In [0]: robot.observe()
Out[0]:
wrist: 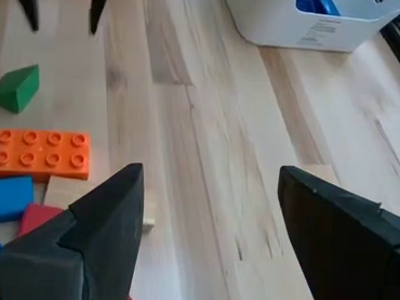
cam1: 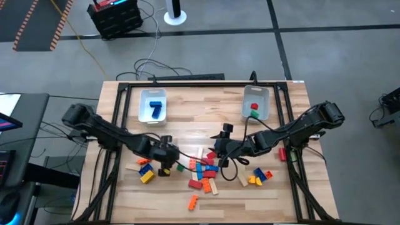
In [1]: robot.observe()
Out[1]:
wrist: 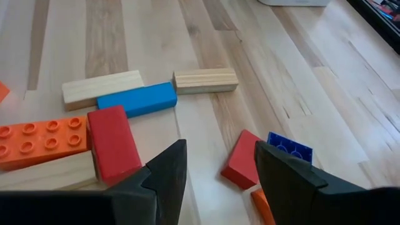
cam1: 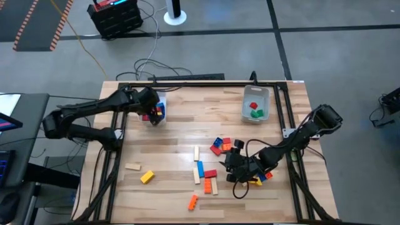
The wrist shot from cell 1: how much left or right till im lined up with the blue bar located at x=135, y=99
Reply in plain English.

0.08 m to the left to line up with the blue bar located at x=135, y=99.

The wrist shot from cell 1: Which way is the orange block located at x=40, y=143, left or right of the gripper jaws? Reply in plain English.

Pretty sure it's left.

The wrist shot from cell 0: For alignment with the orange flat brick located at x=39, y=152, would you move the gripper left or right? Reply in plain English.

Easy: left.

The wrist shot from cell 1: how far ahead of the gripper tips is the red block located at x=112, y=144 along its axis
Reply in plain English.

About 0.05 m, forward only.

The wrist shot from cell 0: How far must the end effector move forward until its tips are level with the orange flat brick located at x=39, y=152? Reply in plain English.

0.12 m or so.

